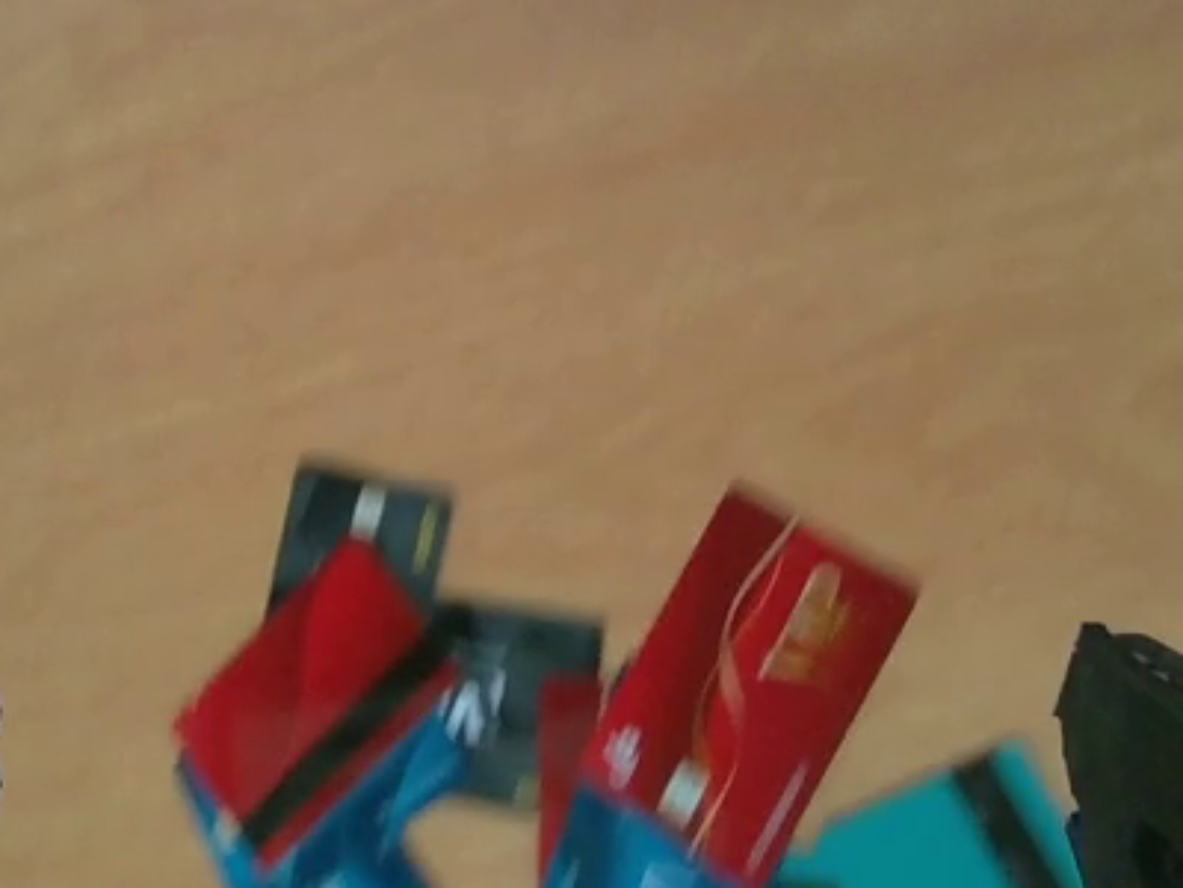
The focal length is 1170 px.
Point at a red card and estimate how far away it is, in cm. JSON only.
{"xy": [740, 697], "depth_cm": 29.2}
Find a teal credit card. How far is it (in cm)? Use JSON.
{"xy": [950, 883], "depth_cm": 26.6}
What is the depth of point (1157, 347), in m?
0.272
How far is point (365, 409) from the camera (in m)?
0.352
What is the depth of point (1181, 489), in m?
0.264
